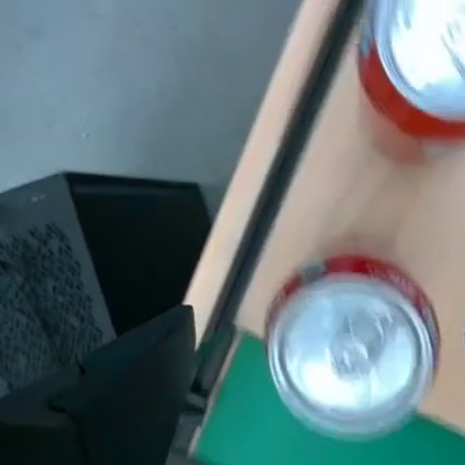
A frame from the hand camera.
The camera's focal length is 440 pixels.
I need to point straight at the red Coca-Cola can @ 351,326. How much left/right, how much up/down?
0.9 cm right, 1.7 cm down
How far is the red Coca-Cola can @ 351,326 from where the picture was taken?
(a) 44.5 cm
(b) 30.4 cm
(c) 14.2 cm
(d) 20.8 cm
c
